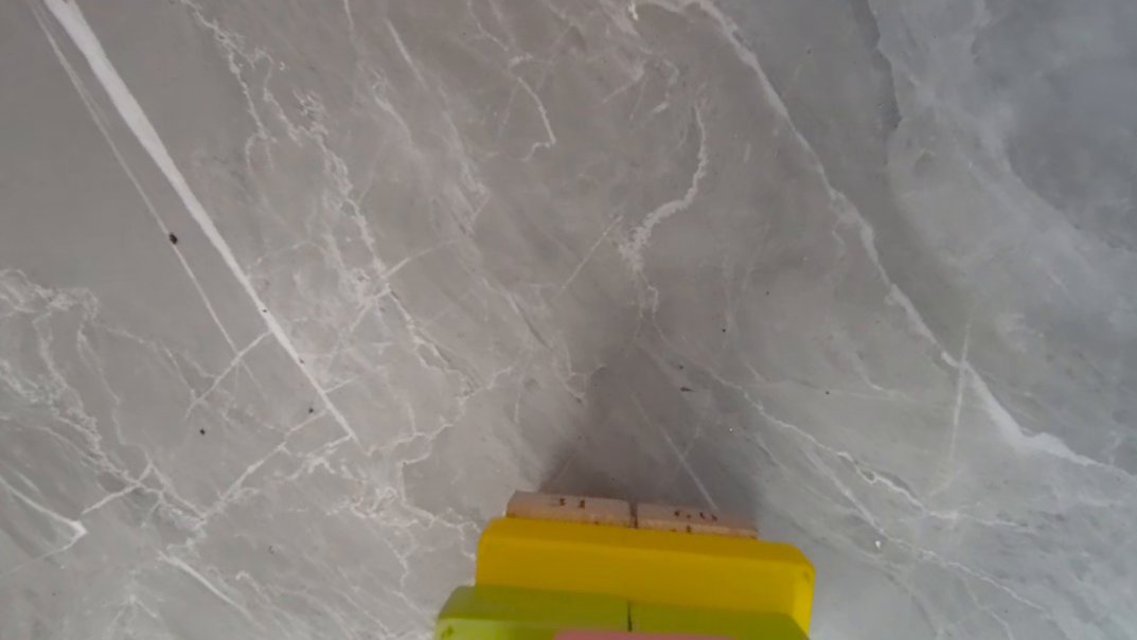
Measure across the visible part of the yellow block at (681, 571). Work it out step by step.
Real size ≈ 6.0 cm
Edge pixels: (479, 542), (812, 590)
Size in pixels = sqrt((812 - 479)^2 + (590 - 542)^2) = 336 px
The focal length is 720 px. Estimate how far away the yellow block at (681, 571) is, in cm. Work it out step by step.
Depth = focal length * real size / size in pixels = 720 * 6.0 / 336 = 12.9 cm
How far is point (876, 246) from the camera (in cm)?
18.8
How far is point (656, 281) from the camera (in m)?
0.185
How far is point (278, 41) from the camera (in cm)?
17.8
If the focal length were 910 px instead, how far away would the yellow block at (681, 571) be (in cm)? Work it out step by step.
Depth = focal length * real size / size in pixels = 910 * 6.0 / 336 = 16.2 cm
